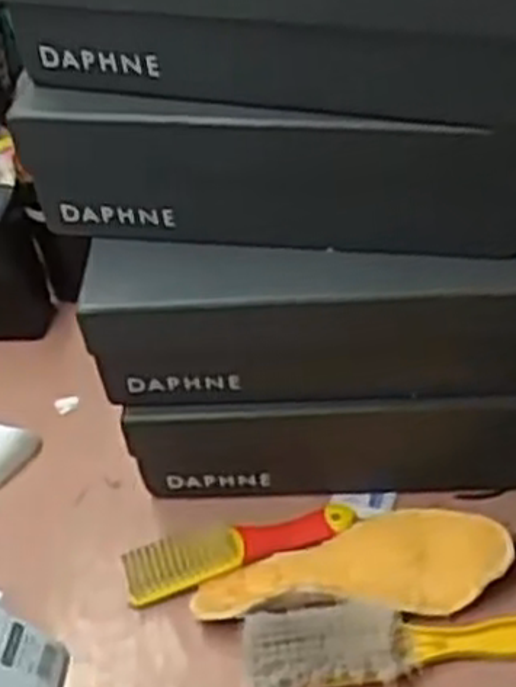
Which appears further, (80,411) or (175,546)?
(80,411)

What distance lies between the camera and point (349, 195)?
58.3cm

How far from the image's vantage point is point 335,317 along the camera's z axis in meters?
0.63

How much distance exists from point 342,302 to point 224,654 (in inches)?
9.13

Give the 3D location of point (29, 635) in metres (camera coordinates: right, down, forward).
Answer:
(-0.141, 0.181, 0.661)

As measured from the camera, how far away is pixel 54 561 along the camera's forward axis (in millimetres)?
738

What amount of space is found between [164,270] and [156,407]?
9.4cm

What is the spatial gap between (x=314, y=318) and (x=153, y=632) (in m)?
0.23

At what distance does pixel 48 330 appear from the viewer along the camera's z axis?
2.886 feet

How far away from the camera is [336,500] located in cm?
73.8

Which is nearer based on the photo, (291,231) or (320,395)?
(291,231)

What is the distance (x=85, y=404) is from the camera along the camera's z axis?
2.688ft

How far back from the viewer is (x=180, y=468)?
733mm

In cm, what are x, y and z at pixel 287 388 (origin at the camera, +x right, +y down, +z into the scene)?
(1.9, 2.9, 68.3)

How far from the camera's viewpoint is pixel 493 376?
66.8 cm

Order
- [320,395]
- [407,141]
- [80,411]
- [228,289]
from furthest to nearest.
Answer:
[80,411]
[320,395]
[228,289]
[407,141]

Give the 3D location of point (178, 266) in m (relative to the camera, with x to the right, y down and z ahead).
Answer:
(-0.049, -0.047, 0.650)

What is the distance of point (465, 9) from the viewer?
0.51 metres

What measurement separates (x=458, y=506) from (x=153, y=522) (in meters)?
0.22

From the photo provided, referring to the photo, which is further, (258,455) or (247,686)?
(258,455)

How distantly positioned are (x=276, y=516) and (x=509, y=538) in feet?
0.54

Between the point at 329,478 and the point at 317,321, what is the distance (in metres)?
0.15

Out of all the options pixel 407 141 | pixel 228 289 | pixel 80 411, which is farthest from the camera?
pixel 80 411
